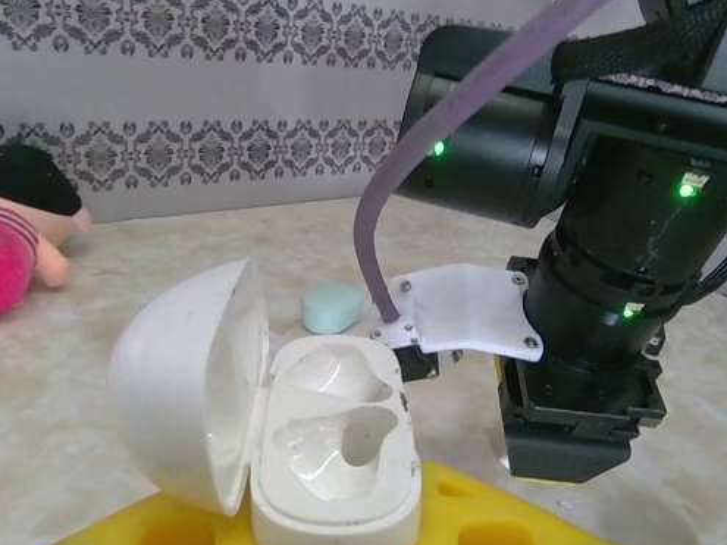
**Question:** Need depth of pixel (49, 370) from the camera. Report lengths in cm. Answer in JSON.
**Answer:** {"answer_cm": 36.9}

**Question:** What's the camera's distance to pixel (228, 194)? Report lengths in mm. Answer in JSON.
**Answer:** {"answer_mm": 673}

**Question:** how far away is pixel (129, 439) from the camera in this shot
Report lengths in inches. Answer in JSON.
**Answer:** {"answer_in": 2.4}

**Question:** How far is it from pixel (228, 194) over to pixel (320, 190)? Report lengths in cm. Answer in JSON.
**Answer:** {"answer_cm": 13.2}

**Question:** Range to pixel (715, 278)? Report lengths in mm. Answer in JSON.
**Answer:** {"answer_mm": 248}

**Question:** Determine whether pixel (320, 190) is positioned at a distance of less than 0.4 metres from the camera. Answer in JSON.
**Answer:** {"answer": false}

